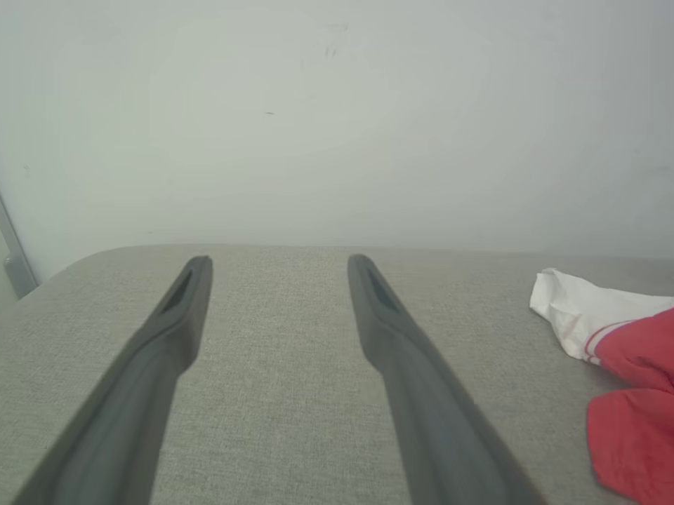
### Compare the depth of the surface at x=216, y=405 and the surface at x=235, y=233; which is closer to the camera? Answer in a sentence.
It looks like the surface at x=216, y=405 is nearer.

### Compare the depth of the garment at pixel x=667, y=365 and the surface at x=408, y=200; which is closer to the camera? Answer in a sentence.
It looks like the garment at pixel x=667, y=365 is nearer.

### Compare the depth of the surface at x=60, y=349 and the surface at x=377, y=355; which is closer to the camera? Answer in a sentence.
It looks like the surface at x=377, y=355 is nearer.

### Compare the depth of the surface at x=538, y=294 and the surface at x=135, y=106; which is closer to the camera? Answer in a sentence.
It looks like the surface at x=538, y=294 is nearer.

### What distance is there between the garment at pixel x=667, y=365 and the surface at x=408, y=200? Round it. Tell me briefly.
roughly 0.45 metres

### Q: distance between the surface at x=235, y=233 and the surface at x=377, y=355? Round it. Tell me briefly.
Roughly 0.64 metres.

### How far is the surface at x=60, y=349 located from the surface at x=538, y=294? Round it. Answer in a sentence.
My estimate is 0.47 metres.

